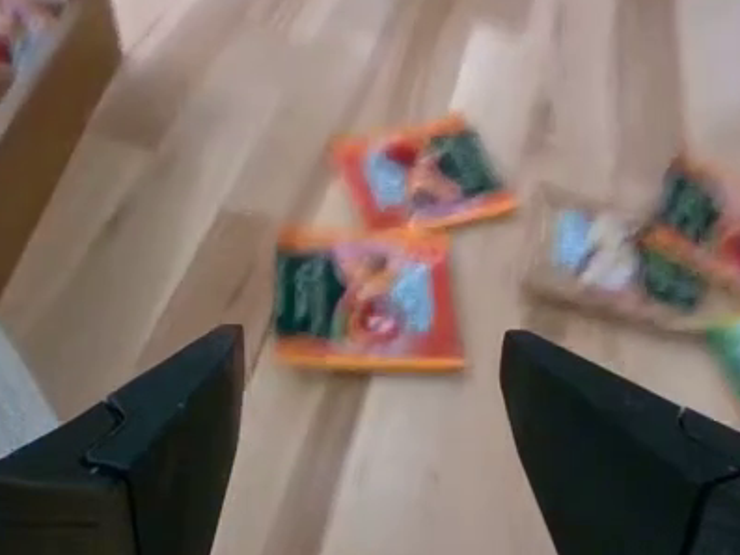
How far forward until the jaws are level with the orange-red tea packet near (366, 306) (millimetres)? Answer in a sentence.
The fingertips would draw level with the orange-red tea packet near (366, 306) after a forward move of 129 millimetres.
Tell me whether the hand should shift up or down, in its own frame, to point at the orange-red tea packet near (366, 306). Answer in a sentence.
To aim directly at the orange-red tea packet near (366, 306), the end effector must shift, in its own frame, down.
